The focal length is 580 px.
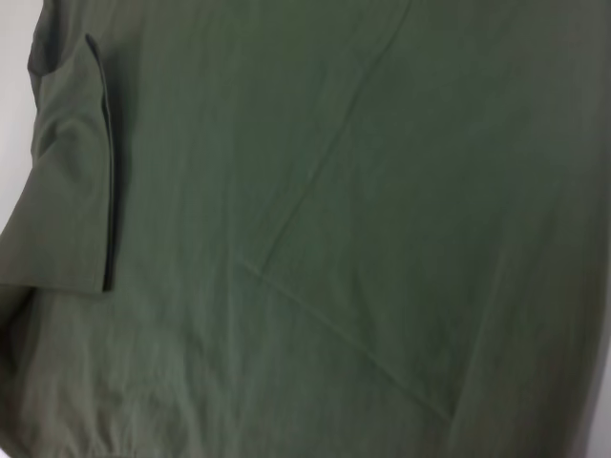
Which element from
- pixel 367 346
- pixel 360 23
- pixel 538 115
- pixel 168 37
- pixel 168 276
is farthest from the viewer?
pixel 168 37

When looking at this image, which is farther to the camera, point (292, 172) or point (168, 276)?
point (168, 276)

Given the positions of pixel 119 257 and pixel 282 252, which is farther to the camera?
pixel 119 257

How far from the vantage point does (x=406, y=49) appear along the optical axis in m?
0.262

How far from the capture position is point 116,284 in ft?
1.257

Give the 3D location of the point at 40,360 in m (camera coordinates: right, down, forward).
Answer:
(-0.199, 0.095, 0.430)

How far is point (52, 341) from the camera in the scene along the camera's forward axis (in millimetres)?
424

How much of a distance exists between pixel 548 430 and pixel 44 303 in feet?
1.229

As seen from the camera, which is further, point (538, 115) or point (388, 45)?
point (388, 45)

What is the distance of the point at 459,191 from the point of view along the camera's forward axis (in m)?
0.231

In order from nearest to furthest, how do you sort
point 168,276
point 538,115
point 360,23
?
point 538,115 → point 360,23 → point 168,276

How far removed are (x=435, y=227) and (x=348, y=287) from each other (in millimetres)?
49

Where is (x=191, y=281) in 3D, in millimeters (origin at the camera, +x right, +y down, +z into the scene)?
(-69, 29, 333)

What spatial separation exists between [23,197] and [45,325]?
0.107 metres

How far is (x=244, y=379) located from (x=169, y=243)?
0.350ft

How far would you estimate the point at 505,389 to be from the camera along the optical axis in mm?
206

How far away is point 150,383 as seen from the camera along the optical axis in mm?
338

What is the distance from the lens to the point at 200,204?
13.40 inches

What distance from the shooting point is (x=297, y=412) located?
0.264 meters

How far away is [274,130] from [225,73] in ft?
0.208

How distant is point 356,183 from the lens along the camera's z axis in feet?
0.872

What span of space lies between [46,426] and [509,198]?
1.159 feet

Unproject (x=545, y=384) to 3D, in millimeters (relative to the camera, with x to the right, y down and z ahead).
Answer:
(79, 52, 198)
